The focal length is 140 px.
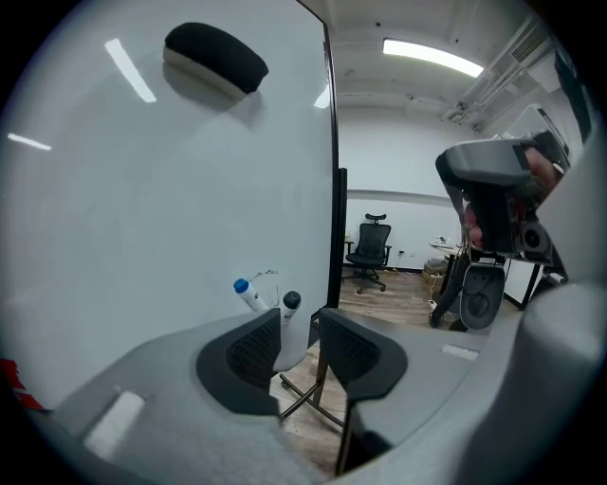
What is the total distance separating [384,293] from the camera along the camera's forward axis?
1.81 metres

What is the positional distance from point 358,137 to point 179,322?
117.63 inches

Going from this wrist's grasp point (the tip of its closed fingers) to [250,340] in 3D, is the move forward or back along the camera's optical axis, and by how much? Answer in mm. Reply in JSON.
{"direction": "back", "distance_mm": 43}

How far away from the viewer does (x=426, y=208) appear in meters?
2.00

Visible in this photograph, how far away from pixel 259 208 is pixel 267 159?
6.5 centimetres

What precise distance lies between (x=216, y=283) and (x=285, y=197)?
14.1cm

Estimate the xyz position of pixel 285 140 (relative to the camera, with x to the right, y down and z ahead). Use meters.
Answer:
(-0.025, -0.143, 0.177)

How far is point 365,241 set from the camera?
7.151 ft

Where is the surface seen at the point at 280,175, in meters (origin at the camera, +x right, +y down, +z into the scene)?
(-0.030, -0.089, 0.182)

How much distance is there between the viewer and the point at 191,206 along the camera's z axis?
0.11 meters

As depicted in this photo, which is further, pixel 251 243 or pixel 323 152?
pixel 323 152

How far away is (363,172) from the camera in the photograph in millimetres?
2217

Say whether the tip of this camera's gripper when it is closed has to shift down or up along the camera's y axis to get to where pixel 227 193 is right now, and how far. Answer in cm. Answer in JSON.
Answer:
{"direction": "up", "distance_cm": 10.3}

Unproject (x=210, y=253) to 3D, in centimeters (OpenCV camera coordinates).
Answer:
(-9.5, 1.3, 13.1)

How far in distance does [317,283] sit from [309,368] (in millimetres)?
819

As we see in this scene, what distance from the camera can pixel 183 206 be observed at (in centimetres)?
10.7

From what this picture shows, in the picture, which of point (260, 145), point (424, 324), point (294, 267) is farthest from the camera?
point (424, 324)

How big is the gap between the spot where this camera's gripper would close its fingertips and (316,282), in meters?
0.17

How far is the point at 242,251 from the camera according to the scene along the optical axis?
0.16 meters

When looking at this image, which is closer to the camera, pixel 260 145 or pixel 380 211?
pixel 260 145

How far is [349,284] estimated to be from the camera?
2.07 metres

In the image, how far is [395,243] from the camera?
7.504ft

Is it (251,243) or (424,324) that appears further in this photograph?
(424,324)

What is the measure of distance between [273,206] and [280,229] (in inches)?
1.33

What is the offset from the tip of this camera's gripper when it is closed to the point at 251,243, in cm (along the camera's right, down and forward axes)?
(-6.9, -5.0, 5.6)

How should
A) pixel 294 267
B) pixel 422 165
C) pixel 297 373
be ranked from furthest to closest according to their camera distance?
pixel 422 165 > pixel 297 373 > pixel 294 267

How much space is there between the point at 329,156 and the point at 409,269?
288.3cm
